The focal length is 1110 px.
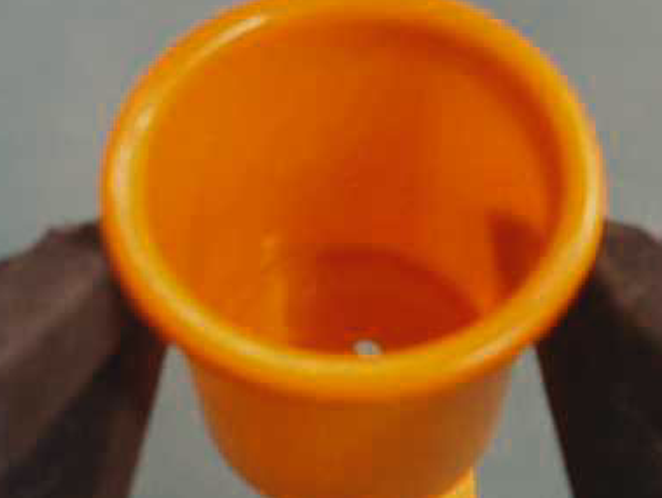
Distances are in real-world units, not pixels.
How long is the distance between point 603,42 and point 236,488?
163 millimetres

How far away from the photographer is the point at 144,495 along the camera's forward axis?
248 mm

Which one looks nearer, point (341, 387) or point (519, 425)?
point (341, 387)

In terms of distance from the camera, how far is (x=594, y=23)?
31.9 cm

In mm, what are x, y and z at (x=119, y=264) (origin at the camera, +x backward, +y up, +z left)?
(-115, -2, 22)

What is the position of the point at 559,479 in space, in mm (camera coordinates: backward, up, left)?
(-244, -50, -49)

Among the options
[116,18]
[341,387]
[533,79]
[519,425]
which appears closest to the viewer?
[341,387]

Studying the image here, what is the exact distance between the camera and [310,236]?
16.0 cm

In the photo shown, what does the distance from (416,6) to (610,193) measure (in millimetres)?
165

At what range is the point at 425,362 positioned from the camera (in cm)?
10.8

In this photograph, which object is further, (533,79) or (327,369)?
(533,79)

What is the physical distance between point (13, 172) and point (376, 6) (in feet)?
0.607

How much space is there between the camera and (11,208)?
289 mm

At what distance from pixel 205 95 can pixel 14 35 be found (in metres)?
0.208

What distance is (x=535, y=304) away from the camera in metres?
0.112

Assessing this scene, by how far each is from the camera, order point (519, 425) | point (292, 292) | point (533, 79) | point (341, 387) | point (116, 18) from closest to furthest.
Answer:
1. point (341, 387)
2. point (533, 79)
3. point (292, 292)
4. point (519, 425)
5. point (116, 18)

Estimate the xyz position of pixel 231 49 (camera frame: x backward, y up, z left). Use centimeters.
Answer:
(-13.5, 2.4, 1.2)

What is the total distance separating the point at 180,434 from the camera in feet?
0.836

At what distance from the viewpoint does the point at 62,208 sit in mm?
288

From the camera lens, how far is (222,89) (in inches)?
5.41

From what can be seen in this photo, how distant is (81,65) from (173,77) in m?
0.197

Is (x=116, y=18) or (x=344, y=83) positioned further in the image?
(x=116, y=18)
